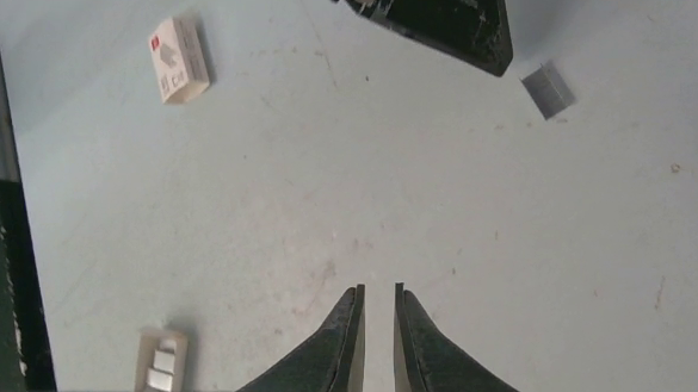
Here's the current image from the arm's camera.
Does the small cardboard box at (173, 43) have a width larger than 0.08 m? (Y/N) N
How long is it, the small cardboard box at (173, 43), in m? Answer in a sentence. The longest visible dimension of the small cardboard box at (173, 43) is 0.059 m.
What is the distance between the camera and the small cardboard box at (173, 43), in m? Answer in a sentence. The small cardboard box at (173, 43) has a depth from the camera of 0.355 m.
